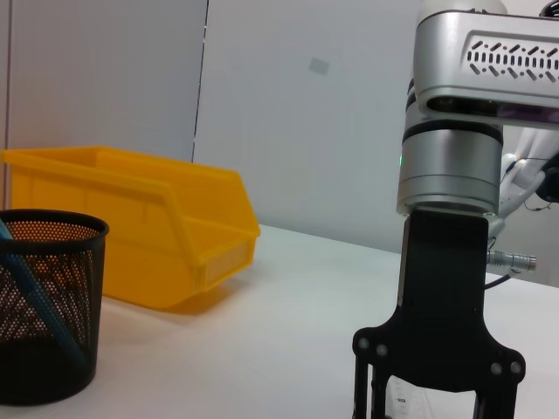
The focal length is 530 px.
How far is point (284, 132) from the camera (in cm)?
85.0
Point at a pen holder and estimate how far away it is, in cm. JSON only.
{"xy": [53, 259], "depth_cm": 30.7}
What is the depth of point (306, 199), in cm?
85.9
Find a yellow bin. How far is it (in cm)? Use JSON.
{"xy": [181, 218], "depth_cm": 44.8}
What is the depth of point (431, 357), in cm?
26.7
